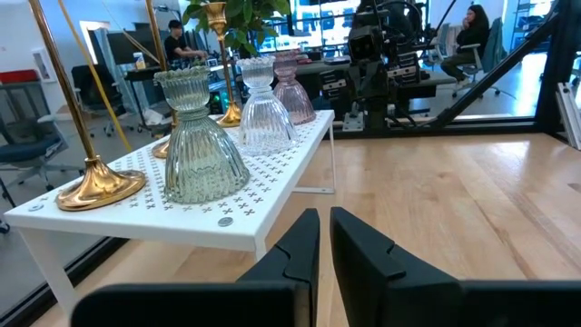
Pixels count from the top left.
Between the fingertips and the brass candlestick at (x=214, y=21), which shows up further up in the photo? the brass candlestick at (x=214, y=21)
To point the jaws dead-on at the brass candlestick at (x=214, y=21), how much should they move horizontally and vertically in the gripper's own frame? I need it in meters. left by 0.112 metres, up by 0.103 metres
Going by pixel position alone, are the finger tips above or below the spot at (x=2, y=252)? above
